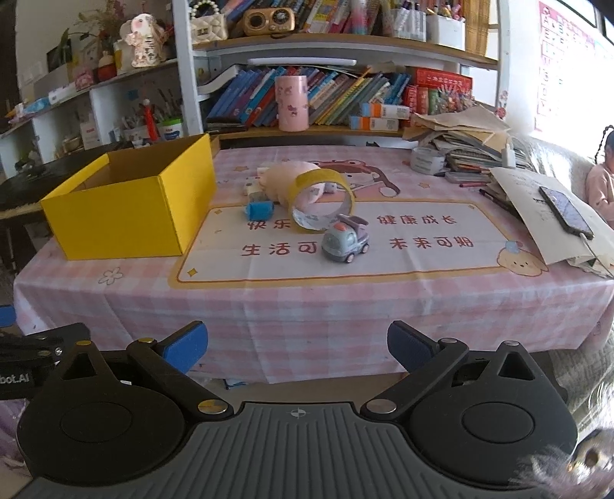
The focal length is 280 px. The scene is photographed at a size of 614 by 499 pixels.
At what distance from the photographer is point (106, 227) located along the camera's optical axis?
0.34 metres

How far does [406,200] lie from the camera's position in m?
0.48

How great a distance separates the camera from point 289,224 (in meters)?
0.42

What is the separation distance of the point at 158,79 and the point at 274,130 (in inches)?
23.40

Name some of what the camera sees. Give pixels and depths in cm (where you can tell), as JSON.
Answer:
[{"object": "grey toy truck", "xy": [345, 242], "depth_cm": 32.9}, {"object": "pink cup", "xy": [292, 103], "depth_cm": 70.2}, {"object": "yellow tape roll", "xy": [322, 204], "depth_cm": 47.2}, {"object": "person", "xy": [603, 180]}, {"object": "pink plush", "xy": [282, 177], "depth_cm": 42.4}, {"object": "phone", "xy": [566, 209]}]

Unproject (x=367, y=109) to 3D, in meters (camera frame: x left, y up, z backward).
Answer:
(-0.203, 0.417, -0.729)

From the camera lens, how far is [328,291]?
0.31m

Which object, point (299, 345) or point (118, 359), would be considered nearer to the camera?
point (118, 359)

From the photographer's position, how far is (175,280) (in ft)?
1.08

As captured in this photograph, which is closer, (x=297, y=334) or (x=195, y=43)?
(x=297, y=334)

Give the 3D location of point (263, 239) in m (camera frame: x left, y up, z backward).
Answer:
(0.045, 0.021, -0.392)

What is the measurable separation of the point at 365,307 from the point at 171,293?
0.731 ft

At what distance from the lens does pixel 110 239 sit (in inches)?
13.68

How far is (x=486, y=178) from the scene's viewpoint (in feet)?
1.80

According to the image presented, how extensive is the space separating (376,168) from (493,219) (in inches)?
11.12

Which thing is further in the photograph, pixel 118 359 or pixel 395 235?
pixel 395 235

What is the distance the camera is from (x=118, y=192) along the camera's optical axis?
0.30 metres

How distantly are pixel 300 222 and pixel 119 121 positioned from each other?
976 millimetres
